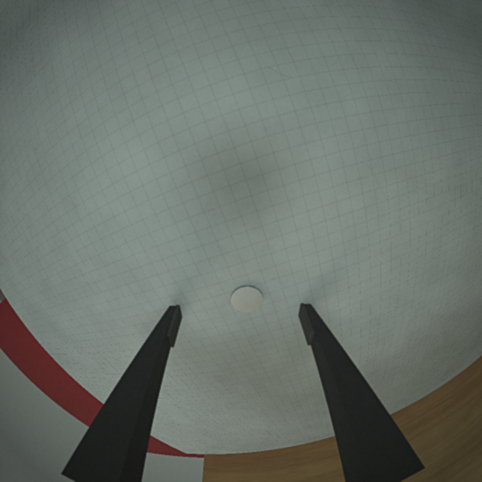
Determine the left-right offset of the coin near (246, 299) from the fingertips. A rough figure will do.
4 millimeters right.
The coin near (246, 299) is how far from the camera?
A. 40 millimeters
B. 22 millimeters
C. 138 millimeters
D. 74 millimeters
C
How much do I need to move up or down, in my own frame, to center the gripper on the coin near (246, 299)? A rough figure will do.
12 millimeters up.
